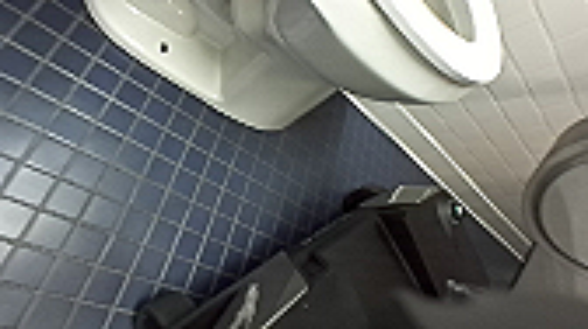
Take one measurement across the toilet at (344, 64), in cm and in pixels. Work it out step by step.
Actual size ≈ 60.5 cm
Endpoints: (148, 64), (498, 64)
Size in pixels = 498 - 148 = 350 px
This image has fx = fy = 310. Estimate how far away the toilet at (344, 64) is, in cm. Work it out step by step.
Distance = focal length · actual size / size in pixels = 310 · 60.5 / 350 = 53.6 cm
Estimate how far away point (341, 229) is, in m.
0.588
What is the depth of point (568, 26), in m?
0.666
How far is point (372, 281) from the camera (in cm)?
53.9
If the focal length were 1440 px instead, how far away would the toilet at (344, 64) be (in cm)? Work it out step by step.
Distance = focal length · actual size / size in pixels = 1440 · 60.5 / 350 = 248.9 cm
